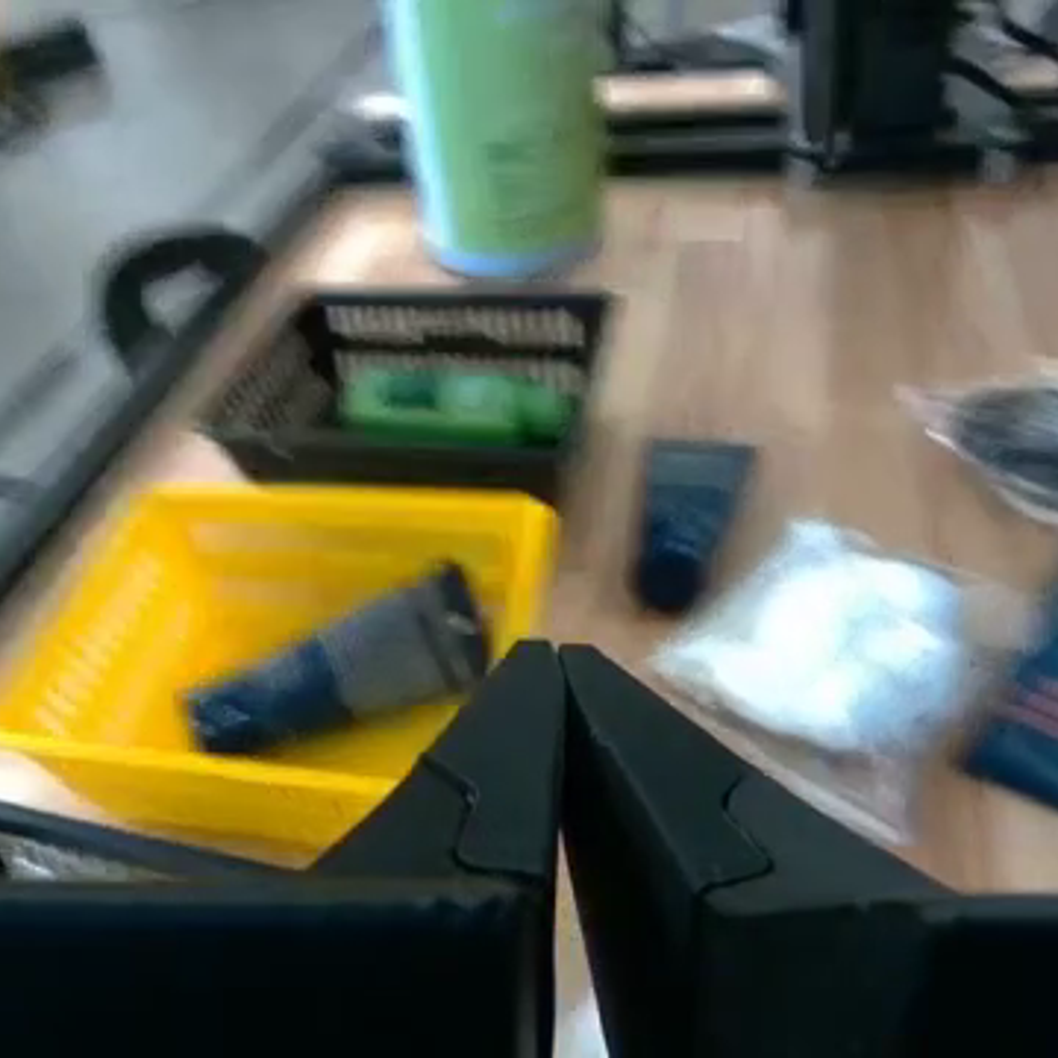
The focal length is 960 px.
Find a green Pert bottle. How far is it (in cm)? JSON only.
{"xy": [495, 57], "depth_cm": 45.5}
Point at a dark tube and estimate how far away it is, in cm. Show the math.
Pixel: (404, 650)
Endpoints: (317, 632), (361, 718)
Span in pixels = √((361 − 317)² + (718 − 632)²) = 97 px
Physical span ≈ 3.2 cm
Distance from the camera = focal length × physical span / span in pixels = 960 × 3.2 / 97 = 31.7 cm
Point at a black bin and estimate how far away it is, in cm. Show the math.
Pixel: (527, 333)
Endpoints: (240, 372), (589, 398)
Span in pixels = √((589 − 240)² + (398 − 372)²) = 350 px
Physical span ≈ 15.2 cm
Distance from the camera = focal length × physical span / span in pixels = 960 × 15.2 / 350 = 41.7 cm
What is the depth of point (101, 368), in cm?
227.0
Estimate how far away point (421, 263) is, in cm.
57.0
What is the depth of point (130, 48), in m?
4.31
